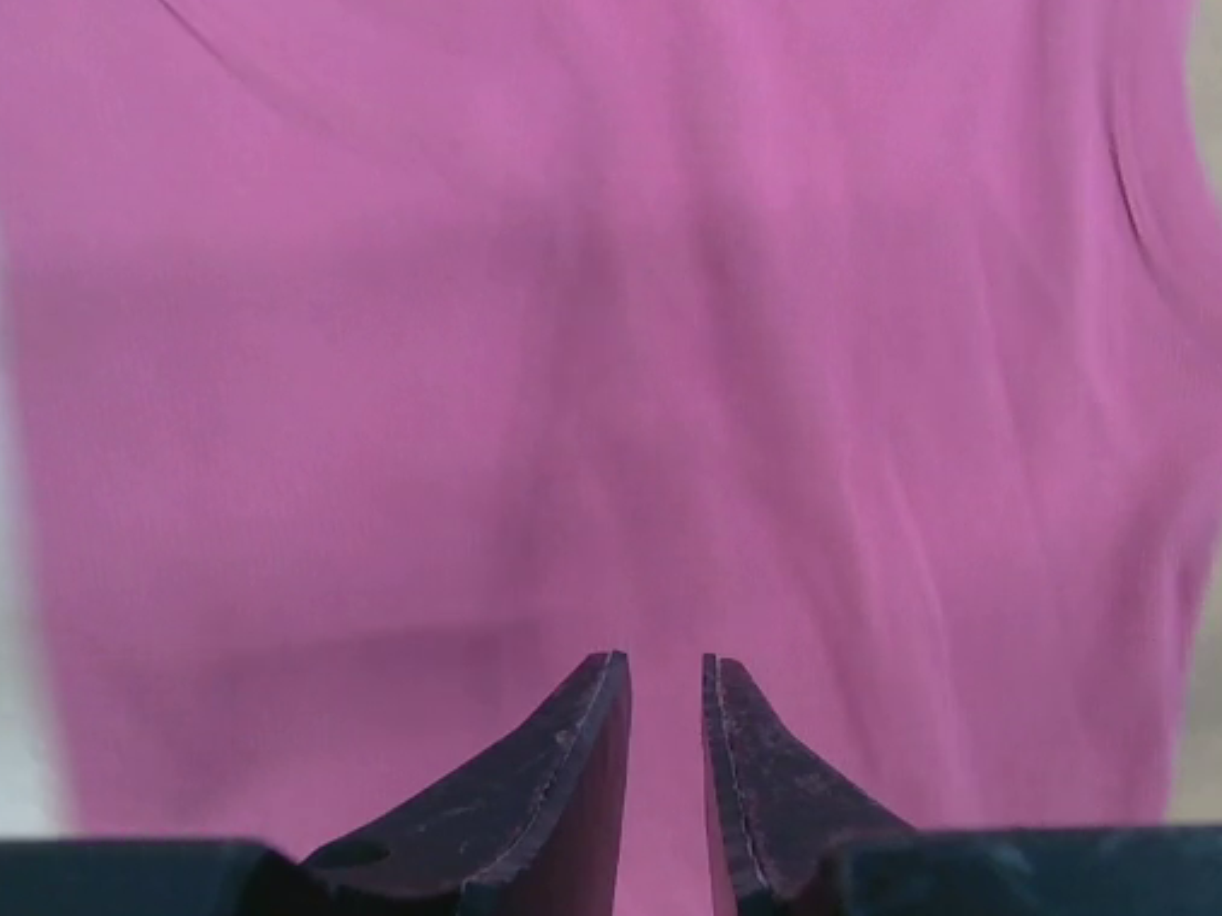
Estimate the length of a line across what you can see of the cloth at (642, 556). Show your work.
Actual span ≈ 26.8 cm
Edge pixels: (32, 556), (1211, 556)
Span in pixels = 1211 - 32 = 1179 px
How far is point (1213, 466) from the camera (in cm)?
24.8
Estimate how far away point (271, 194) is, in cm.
15.8
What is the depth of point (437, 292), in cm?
17.0
